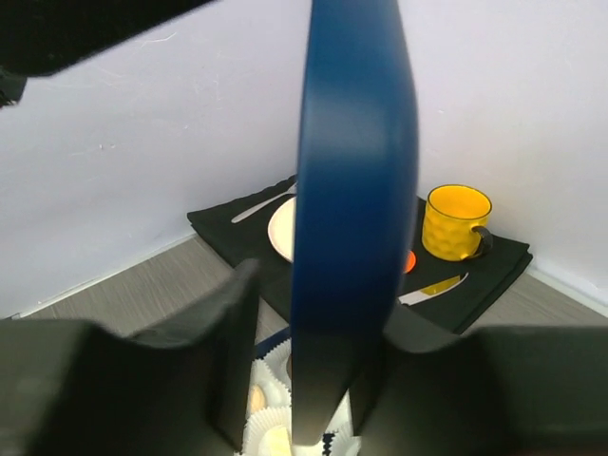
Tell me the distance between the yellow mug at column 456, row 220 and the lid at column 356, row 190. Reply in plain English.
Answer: As the crow flies, the yellow mug at column 456, row 220 to the lid at column 356, row 190 is 49.1 centimetres.
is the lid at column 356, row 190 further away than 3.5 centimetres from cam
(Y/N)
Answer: Y.
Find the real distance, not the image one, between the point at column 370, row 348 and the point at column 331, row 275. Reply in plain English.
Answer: The real-world distance between the point at column 370, row 348 and the point at column 331, row 275 is approximately 2.2 centimetres.
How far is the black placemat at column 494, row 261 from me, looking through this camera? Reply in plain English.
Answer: Measured from the camera, the black placemat at column 494, row 261 is 54.1 centimetres away.
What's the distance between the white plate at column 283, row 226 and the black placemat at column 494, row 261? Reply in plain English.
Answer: Measured in 3D, the distance from the white plate at column 283, row 226 to the black placemat at column 494, row 261 is 32.7 centimetres.
